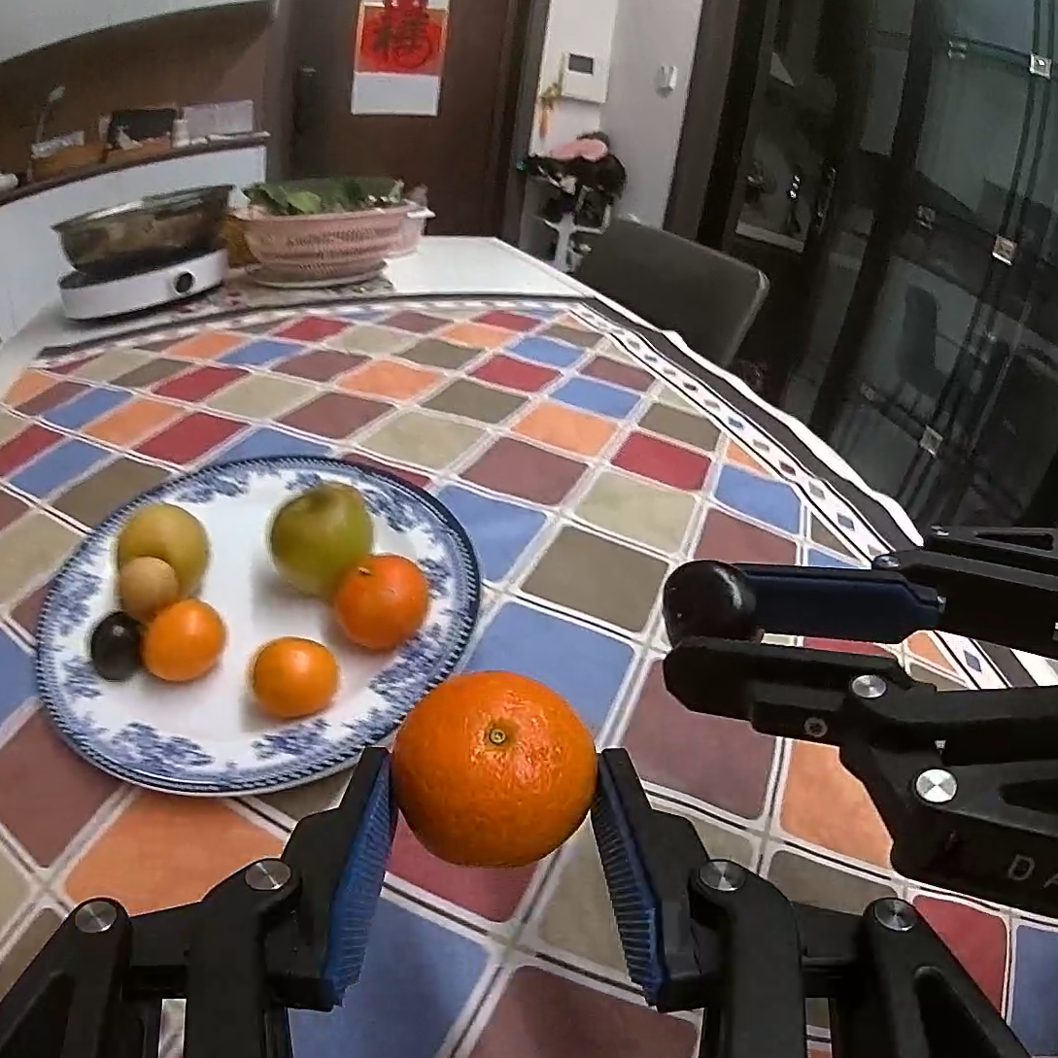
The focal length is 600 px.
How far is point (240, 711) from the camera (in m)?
0.221
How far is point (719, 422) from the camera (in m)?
0.480
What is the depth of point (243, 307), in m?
0.608
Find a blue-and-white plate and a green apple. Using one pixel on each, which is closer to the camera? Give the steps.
Blue-and-white plate: at (185, 739), depth ≈ 20.3 cm
Green apple: at (319, 533), depth ≈ 24.6 cm
Compare the depths: 20.3 < 24.6
Closer to the camera: blue-and-white plate
